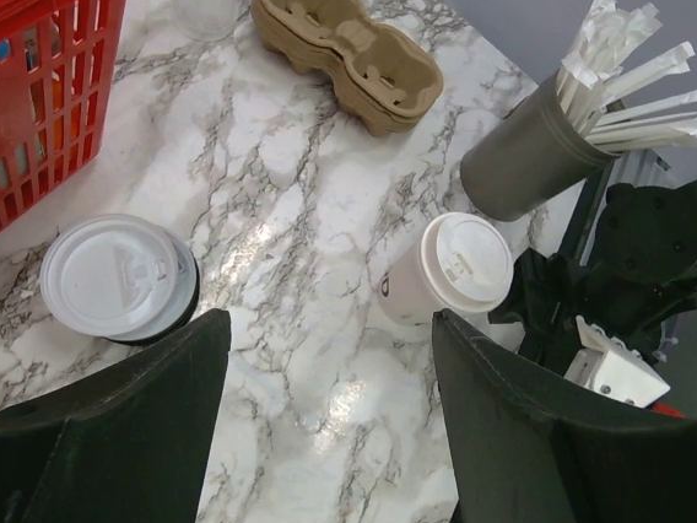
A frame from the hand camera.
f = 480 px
Guess how far the spot at pixel (106, 100) is from the lens.
Answer: Around 0.351 m.
I need the depth offset of the spot at pixel (569, 346) relative to the spot at pixel (44, 98), please.
Answer: Around 0.082 m.
Camera-to-spot at pixel (17, 238) range?
Answer: Around 0.374 m.
When you look at this picture and think about how far things are from the camera, which would you say is nearer, the spot at pixel (696, 356) or the spot at pixel (381, 475)?
Answer: The spot at pixel (381, 475).
Kindly provide the distance between the spot at pixel (696, 356) and the spot at pixel (17, 238).
Answer: Around 0.783 m.
Camera-to-spot at pixel (450, 350) range?
Answer: Around 0.121 m.
